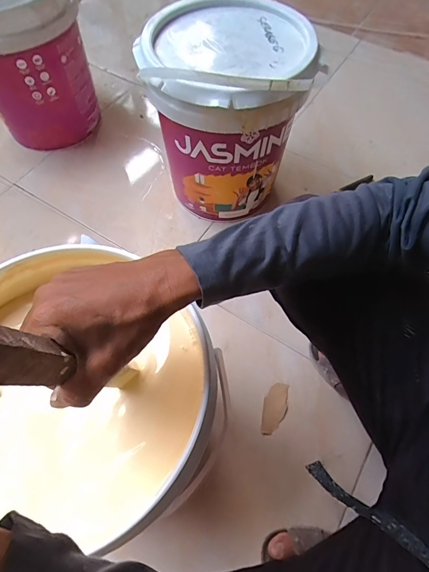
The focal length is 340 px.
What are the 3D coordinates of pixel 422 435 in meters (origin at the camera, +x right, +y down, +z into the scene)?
(0.240, 0.172, 0.400)

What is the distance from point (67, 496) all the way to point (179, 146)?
58.2 centimetres

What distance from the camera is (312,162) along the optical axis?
3.000 feet

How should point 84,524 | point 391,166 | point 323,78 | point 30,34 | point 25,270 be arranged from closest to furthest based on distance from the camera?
point 84,524 < point 25,270 < point 323,78 < point 30,34 < point 391,166

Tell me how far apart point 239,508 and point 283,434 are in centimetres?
13.8

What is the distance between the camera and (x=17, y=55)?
71.1 cm

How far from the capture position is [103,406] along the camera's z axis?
36.6 cm

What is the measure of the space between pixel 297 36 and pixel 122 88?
25.79 inches

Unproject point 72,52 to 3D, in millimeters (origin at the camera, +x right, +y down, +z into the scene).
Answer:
(-333, -546, 794)

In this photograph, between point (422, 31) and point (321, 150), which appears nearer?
point (321, 150)

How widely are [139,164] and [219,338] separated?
32.19 inches

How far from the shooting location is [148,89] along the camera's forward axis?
0.575 metres

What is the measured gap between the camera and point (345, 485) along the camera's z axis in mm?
583

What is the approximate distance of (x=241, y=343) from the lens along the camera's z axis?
67.8 cm

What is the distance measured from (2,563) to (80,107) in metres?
0.967

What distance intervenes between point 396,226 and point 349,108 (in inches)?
35.07

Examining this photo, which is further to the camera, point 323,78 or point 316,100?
point 316,100

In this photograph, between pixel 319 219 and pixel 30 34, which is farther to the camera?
pixel 30 34

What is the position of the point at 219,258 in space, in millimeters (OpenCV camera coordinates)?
(4, -21, 265)

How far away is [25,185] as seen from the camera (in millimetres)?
868

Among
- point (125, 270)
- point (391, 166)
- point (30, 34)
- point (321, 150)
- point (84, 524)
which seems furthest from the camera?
point (391, 166)

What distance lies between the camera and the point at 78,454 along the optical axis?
0.347 m

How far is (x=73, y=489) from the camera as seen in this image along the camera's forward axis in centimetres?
32.9
